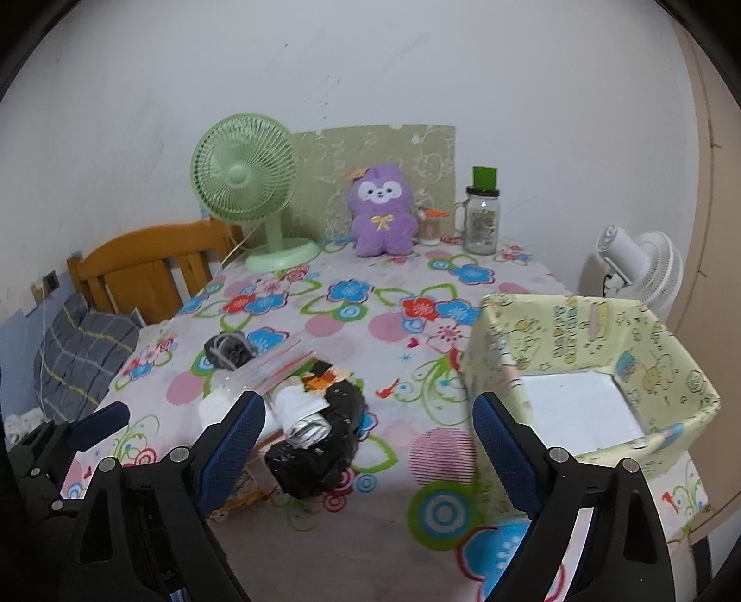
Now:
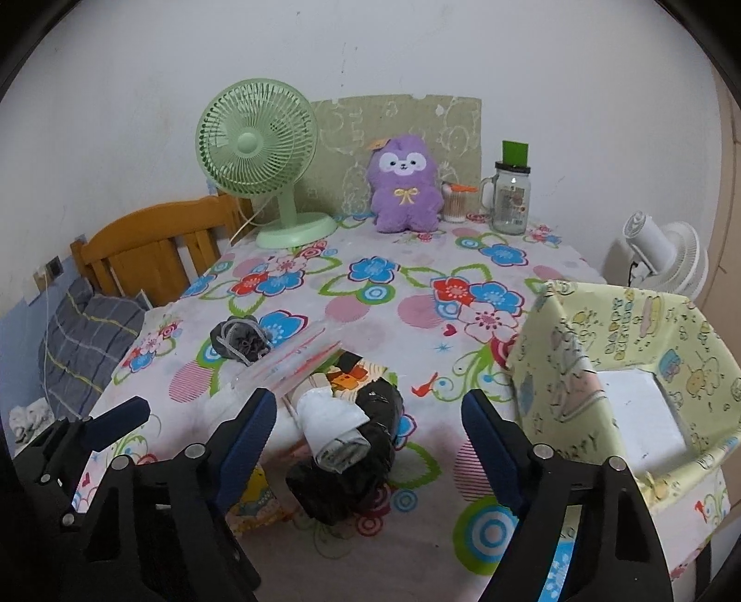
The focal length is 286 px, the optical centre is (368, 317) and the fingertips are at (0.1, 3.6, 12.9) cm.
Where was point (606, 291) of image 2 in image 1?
[546, 300]
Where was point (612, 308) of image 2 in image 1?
[554, 315]
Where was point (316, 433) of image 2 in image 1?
[287, 417]
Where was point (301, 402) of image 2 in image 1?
[278, 397]
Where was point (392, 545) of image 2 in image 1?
[354, 521]
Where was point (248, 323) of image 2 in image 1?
[236, 337]
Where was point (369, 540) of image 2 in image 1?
[335, 515]
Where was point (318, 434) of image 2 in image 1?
[289, 417]
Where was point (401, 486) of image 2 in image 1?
[363, 471]
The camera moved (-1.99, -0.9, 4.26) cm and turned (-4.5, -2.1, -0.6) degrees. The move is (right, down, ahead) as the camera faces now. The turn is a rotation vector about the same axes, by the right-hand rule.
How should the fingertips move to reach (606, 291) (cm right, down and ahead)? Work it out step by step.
Match in image 1: (546, 300)
Lens distortion: too large to triangulate
Estimated depth ≈ 15.8 cm
Right of the camera ≈ 17.9 cm
Down from the camera ≈ -1.9 cm
From the fingertips = (right, down, depth) − fingertips = (17.9, -1.9, 15.8) − (0.1, 3.6, 12.9) = (17.8, -5.5, 2.9) cm
If I closed now, would that point be between the fingertips? no
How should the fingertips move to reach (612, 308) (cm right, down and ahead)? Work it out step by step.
Match in image 1: (554, 315)
Lens distortion: too large to triangulate
Estimated depth ≈ 16.1 cm
Right of the camera ≈ 19.0 cm
Down from the camera ≈ -0.7 cm
From the fingertips = (right, down, depth) − fingertips = (19.0, -0.7, 16.1) − (0.1, 3.6, 12.9) = (18.9, -4.3, 3.2) cm
If I closed now, would that point be between the fingertips? no
